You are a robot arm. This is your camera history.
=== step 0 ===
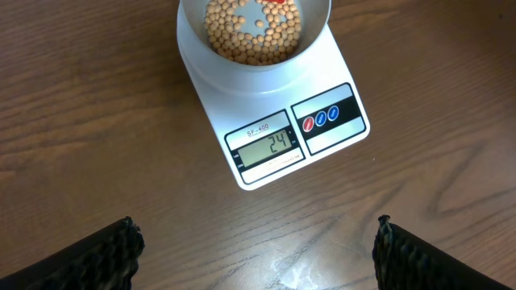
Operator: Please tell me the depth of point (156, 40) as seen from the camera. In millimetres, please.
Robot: Approximately 278 mm.
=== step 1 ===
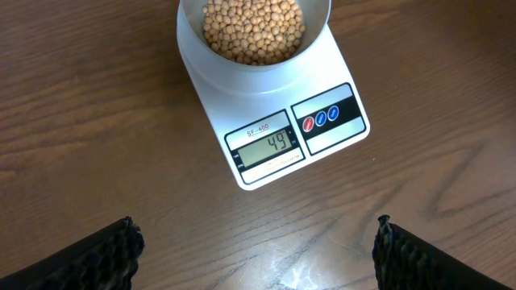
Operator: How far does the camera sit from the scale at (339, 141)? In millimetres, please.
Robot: Roughly 271 mm.
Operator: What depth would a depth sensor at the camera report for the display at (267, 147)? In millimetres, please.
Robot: That's 262 mm.
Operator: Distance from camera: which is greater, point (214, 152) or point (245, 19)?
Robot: Point (214, 152) lies farther out.
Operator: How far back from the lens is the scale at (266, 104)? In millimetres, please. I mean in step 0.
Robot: Estimated at 260 mm.
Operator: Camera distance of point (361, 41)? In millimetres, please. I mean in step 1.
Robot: 298 mm.
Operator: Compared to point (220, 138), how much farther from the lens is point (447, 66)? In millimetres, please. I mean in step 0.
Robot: Roughly 50 mm farther from the camera.
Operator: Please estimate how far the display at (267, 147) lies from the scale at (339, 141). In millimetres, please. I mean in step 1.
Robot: roughly 74 mm
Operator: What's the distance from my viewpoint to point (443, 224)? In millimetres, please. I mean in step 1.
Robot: The depth is 292 mm.
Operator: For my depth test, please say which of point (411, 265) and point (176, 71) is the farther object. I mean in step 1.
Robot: Point (176, 71) is the more distant one.
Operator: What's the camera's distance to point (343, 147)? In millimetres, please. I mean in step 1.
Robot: The camera is 272 mm from point (343, 147).
